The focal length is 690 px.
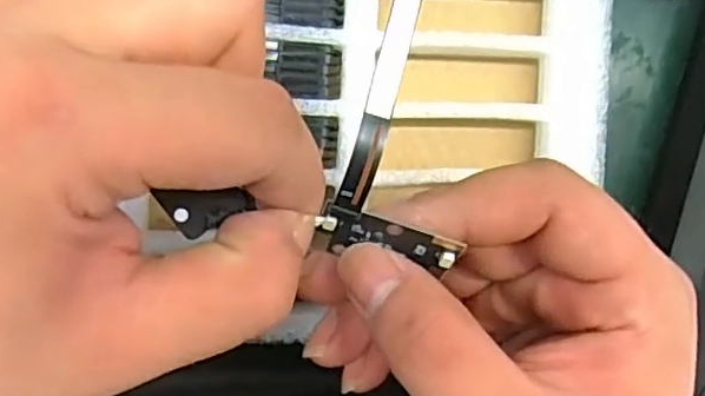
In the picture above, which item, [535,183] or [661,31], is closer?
[535,183]

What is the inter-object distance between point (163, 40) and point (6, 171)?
39 mm

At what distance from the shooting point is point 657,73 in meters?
0.355

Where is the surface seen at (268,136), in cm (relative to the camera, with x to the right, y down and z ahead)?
(-1.6, -1.2, 13.3)

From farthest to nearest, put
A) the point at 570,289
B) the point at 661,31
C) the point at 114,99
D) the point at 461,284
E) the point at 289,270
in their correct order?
the point at 661,31 > the point at 461,284 > the point at 570,289 > the point at 289,270 > the point at 114,99

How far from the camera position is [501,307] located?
0.654ft

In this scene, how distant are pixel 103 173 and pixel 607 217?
11.7 cm

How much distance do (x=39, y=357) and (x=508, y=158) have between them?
0.630ft

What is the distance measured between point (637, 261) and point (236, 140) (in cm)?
10.3

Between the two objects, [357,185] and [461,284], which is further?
[461,284]

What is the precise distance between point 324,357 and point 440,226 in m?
0.052

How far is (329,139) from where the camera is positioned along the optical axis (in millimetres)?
249

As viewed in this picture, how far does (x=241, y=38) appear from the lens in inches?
5.67

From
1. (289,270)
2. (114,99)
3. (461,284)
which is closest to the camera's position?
(114,99)

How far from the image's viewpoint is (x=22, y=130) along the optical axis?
0.112m

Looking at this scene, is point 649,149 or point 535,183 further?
point 649,149

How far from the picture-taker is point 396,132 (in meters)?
0.271

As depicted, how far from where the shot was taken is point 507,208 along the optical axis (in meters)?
0.166

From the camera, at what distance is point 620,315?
16.9 cm

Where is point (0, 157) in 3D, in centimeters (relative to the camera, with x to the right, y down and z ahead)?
(-5.6, -0.7, 11.1)

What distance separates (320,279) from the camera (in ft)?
0.589

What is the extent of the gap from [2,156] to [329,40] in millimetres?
150

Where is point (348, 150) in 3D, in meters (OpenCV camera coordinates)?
(-0.001, -0.017, 0.247)
